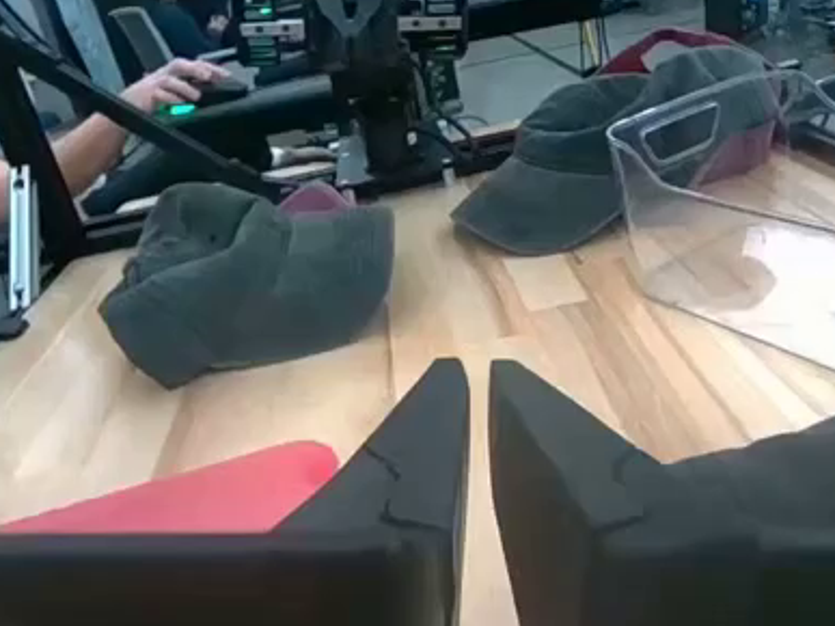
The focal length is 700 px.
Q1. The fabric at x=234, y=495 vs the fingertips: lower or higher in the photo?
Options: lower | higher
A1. lower

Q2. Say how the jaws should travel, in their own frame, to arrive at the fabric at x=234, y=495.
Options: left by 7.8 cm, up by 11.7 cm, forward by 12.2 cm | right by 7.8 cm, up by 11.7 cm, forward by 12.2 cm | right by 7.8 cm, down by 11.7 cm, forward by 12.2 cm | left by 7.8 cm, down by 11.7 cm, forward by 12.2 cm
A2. left by 7.8 cm, down by 11.7 cm, forward by 12.2 cm

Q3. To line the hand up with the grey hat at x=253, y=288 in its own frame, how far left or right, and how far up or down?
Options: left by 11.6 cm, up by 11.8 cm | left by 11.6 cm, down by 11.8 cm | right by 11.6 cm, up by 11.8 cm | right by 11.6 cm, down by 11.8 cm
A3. left by 11.6 cm, down by 11.8 cm

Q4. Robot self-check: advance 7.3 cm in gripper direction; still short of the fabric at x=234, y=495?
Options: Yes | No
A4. Yes

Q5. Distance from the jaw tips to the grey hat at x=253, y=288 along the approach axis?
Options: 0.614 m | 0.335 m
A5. 0.335 m

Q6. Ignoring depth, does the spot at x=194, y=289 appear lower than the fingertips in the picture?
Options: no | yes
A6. no

